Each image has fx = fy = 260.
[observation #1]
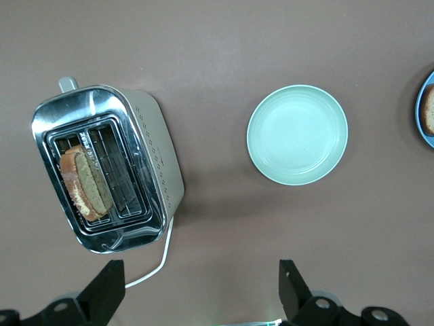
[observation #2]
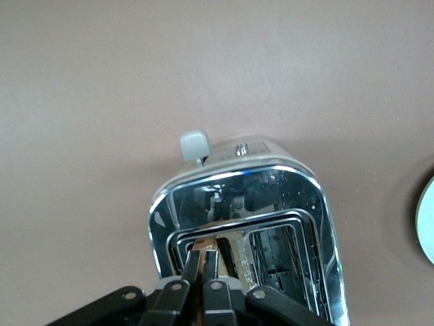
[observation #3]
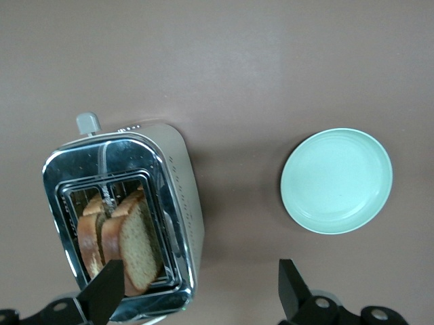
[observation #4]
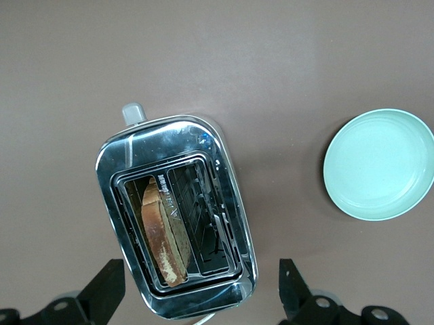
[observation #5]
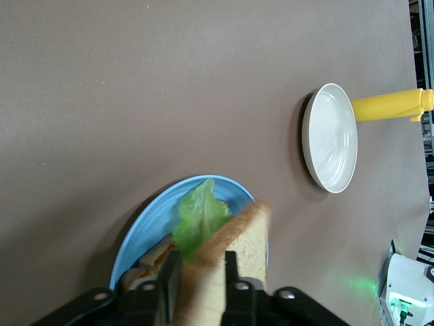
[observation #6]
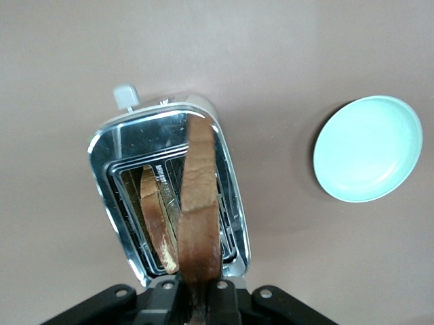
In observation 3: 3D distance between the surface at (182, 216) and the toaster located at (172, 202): 2.5 centimetres
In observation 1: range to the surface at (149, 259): 61.8 centimetres
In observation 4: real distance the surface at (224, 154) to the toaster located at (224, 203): 5.7 centimetres
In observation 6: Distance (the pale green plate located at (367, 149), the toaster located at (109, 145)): 44.7 centimetres
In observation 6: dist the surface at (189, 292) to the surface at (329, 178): 43.6 centimetres
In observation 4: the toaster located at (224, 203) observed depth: 30.2 centimetres
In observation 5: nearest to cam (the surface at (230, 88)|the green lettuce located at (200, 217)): the green lettuce located at (200, 217)
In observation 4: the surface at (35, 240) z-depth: 51.0 centimetres
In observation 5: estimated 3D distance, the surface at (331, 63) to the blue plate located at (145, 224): 49.2 centimetres
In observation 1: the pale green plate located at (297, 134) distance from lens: 53.8 centimetres
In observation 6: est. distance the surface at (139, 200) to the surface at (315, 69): 35.1 centimetres
